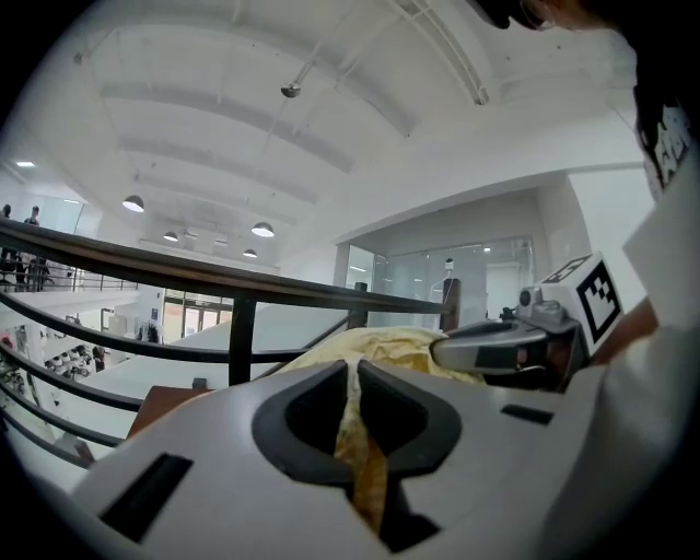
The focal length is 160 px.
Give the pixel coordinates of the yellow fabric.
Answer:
[361,459]

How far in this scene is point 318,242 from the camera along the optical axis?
4112mm

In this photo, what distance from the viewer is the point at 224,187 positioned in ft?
12.10

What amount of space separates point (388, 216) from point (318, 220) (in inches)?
96.21

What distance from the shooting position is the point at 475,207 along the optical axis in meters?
2.80

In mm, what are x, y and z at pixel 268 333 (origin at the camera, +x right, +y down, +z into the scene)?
(-917, 607, 1727)

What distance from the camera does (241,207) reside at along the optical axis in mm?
4405

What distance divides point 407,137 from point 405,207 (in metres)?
1.38

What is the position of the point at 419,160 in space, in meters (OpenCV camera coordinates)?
(0.988, -1.684, 1.919)

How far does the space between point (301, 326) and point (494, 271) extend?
628.0 cm

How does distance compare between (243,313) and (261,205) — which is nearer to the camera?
(243,313)

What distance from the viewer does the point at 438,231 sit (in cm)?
351.9

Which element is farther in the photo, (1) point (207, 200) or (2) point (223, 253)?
(2) point (223, 253)

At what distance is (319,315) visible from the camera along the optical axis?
7.494 feet

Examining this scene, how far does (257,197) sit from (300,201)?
1.30m

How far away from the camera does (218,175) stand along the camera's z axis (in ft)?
10.43

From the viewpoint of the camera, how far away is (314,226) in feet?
14.27

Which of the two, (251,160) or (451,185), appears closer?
(451,185)
